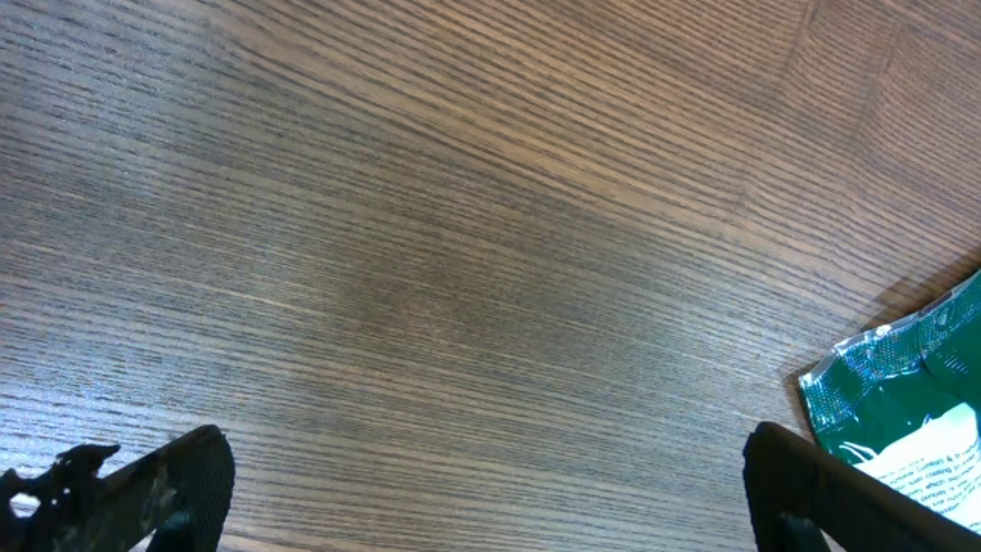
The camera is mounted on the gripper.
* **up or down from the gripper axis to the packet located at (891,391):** down
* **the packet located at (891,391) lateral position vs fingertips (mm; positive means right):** +150
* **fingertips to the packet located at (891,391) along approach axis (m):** 0.077
